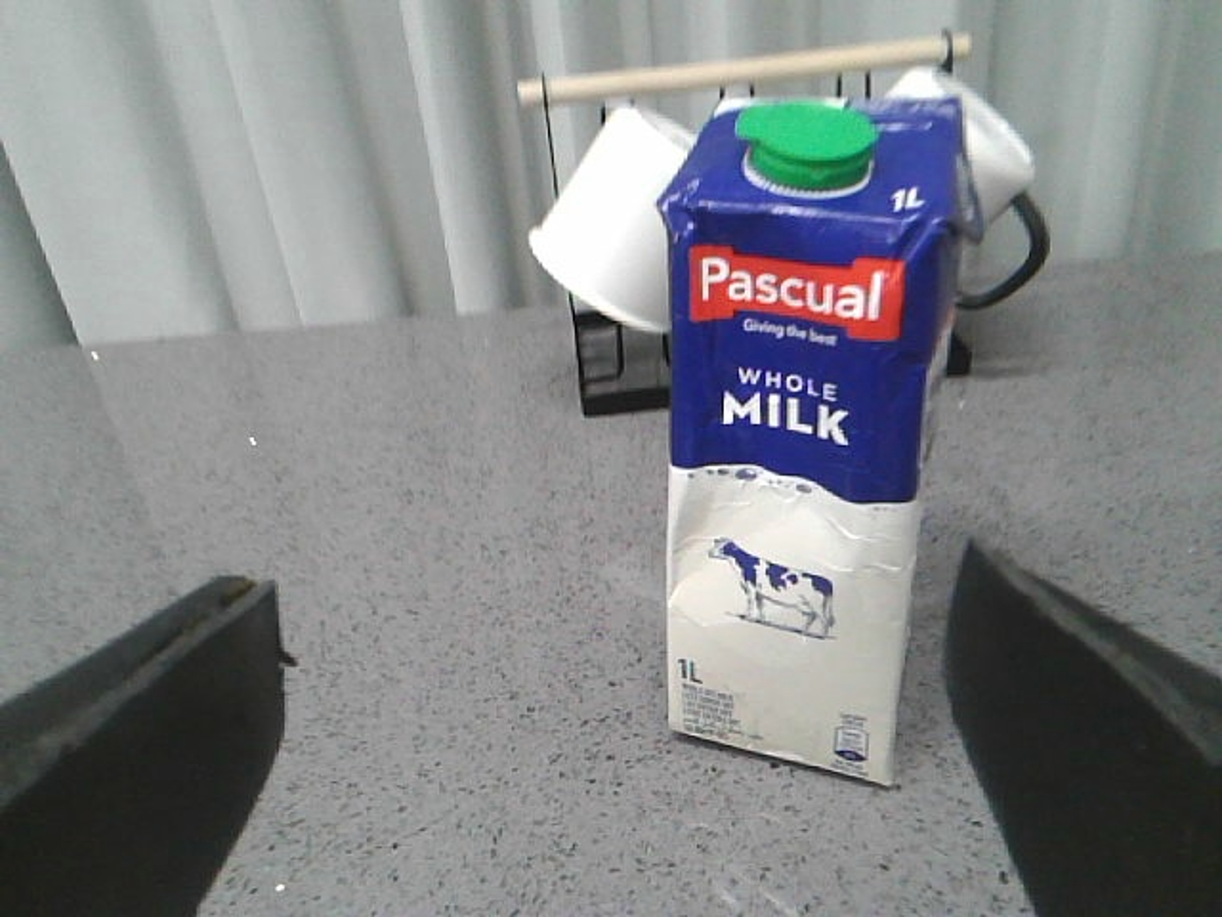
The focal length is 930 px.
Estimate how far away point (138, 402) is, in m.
0.61
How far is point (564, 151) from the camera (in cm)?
62.4
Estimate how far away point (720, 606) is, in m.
0.29
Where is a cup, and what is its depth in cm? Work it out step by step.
Position in the image: (600, 239)
Endpoints: (595, 307), (622, 108)
Size in the image = √((622 - 595)² + (307 - 108)²) = 201 px
Real size ≈ 9.7 cm
Distance from the camera = focal length · real size / size in the image = 930 · 9.7 / 201 = 44.9 cm
